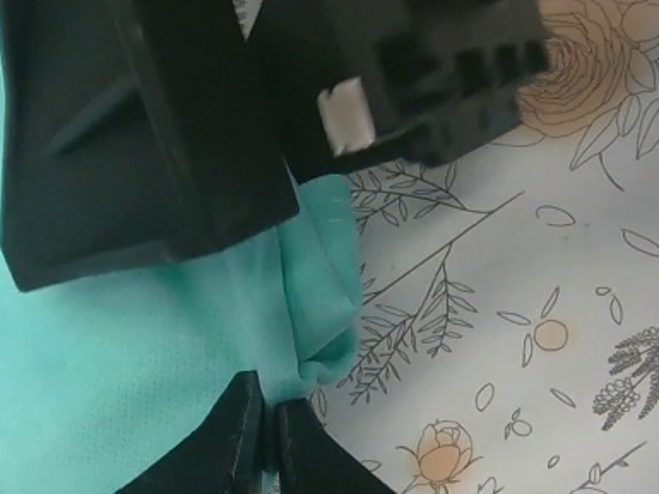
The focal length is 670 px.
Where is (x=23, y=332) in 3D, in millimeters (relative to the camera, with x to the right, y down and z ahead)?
(-78, 22, 163)

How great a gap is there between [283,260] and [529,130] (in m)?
0.093

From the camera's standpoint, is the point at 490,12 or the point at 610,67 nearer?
the point at 490,12

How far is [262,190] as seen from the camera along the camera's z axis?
0.305ft

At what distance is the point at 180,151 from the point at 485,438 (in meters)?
0.147

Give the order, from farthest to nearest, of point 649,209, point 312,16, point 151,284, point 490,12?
point 649,209 → point 312,16 → point 151,284 → point 490,12

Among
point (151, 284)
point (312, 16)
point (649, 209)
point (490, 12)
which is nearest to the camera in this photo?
point (490, 12)

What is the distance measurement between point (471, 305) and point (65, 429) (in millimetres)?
116

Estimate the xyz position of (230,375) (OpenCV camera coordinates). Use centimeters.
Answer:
(-2.1, 2.8, 14.2)

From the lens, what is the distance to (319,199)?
5.71 inches

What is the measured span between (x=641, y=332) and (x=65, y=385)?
156mm

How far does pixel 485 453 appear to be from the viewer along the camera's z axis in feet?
0.643

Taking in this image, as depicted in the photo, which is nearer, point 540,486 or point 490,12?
point 490,12

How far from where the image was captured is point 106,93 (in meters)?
0.101

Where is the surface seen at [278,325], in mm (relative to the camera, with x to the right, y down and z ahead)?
(-10, 15, 130)

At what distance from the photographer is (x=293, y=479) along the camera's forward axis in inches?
3.44

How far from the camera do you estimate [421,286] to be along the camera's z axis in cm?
19.7

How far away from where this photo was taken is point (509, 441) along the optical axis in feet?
0.642

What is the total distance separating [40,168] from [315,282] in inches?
2.21

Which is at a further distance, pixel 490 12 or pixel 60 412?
pixel 60 412

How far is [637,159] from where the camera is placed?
0.192 metres

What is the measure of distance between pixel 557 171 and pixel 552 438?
0.249ft

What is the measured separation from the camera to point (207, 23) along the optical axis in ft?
0.292
